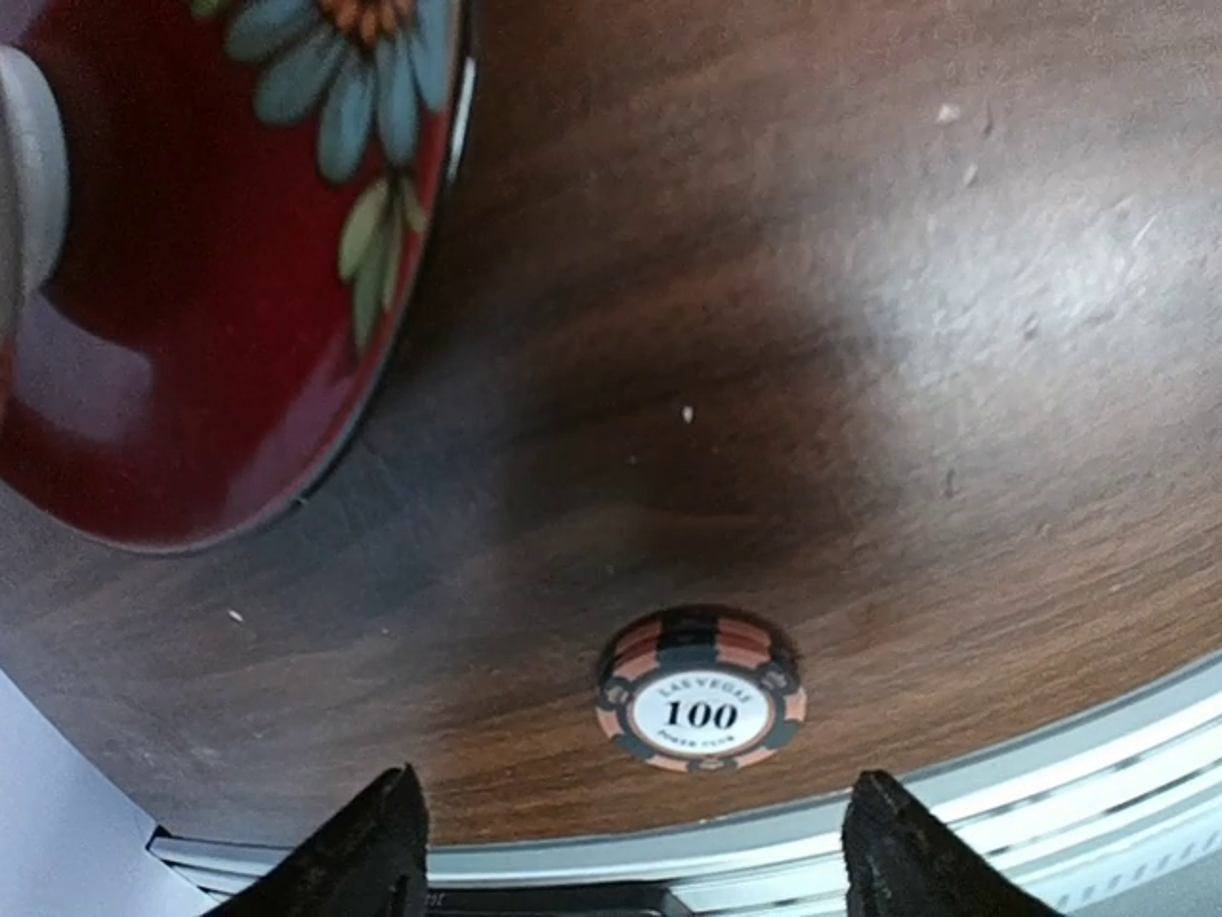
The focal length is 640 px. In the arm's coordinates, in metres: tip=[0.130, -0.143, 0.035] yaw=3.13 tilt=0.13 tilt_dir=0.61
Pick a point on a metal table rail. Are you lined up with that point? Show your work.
Metal table rail: pixel (1070, 803)
Spot straight below the gripper: (647, 696)
Error right in the picture ≈ 0.124 m
Error up in the picture ≈ -0.057 m
Picture right, in the arm's axes = (cos(yaw), sin(yaw)) = (cos(3.13), sin(3.13)) = (-1.000, 0.012)
Picture up, in the arm's axes = (-sin(yaw), cos(yaw)) = (-0.012, -1.000)
Move = error right × picture right + error up × picture up = 0.124 × (-1.000, 0.012) + (-0.057) × (-0.012, -1.000) = (-0.123, 0.058) m
Target = tip + move = (0.130, -0.143) + (-0.123, 0.058) = (0.007, -0.085) m
Distance to move = √((-0.123)² + 0.058²) = 0.136 m
Lined up (within 0.02 m)? 0.136 ≥ 0.02, so no
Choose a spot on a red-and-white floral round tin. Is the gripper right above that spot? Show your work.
Red-and-white floral round tin: pixel (210, 249)
Spot straight below the gripper: (647, 696)
Error right in the picture ≈ -0.066 m
Error up in the picture ≈ 0.084 m
Picture right, in the arm's axes = (cos(yaw), sin(yaw)) = (cos(3.13), sin(3.13)) = (-1.000, 0.012)
Picture up, in the arm's axes = (-sin(yaw), cos(yaw)) = (-0.012, -1.000)
Move = error right × picture right + error up × picture up = -0.066 × (-1.000, 0.012) + 0.084 × (-0.012, -1.000) = (0.065, -0.085) m
Target = tip + move = (0.130, -0.143) + (0.065, -0.085) = (0.195, -0.228) m
Distance to move = √(0.065² + (-0.085)²) = 0.107 m
Lined up (within 0.02 m)? 0.107 ≥ 0.02, so no
